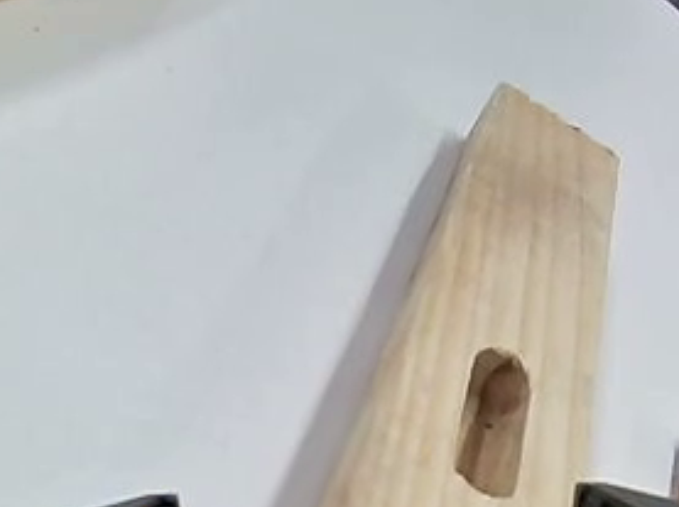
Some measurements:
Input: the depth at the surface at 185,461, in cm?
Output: 12.9 cm
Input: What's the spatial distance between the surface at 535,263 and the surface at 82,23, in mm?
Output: 124 mm
